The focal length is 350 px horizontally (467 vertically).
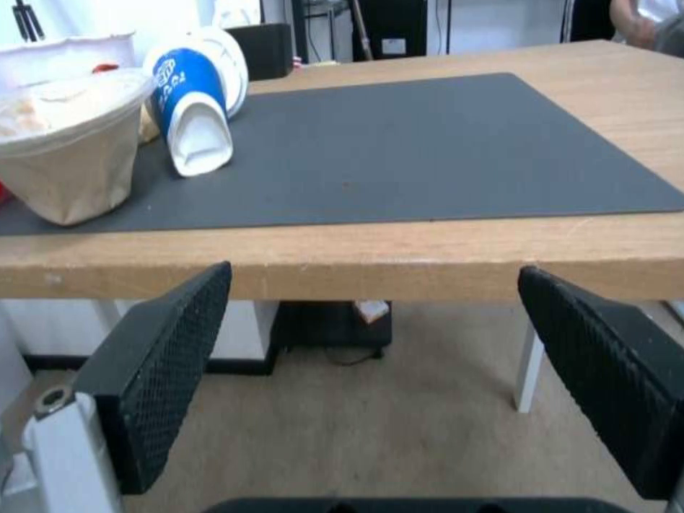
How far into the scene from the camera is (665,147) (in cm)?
25.9

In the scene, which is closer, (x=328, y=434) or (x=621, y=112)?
(x=621, y=112)

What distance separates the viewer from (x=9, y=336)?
1204mm

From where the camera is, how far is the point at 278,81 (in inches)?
26.96

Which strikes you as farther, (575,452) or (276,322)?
(276,322)

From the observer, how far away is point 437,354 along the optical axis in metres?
1.18

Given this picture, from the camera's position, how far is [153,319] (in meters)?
0.08

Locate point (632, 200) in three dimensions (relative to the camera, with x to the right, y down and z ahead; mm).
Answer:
(171, -25, 203)

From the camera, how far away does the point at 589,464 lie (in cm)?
85.8

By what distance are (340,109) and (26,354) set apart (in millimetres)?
1481

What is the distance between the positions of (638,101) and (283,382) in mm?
1030

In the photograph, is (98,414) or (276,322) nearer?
(98,414)

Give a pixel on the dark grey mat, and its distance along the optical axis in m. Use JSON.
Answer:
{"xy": [443, 149], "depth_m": 0.292}

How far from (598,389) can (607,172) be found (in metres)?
0.20

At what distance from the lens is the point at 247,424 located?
3.426ft

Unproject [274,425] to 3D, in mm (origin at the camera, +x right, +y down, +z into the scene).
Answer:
(-199, 376, 1032)

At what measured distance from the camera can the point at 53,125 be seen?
0.33 meters

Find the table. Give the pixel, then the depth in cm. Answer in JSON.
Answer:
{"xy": [428, 267], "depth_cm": 18.3}

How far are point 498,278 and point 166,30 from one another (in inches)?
32.83
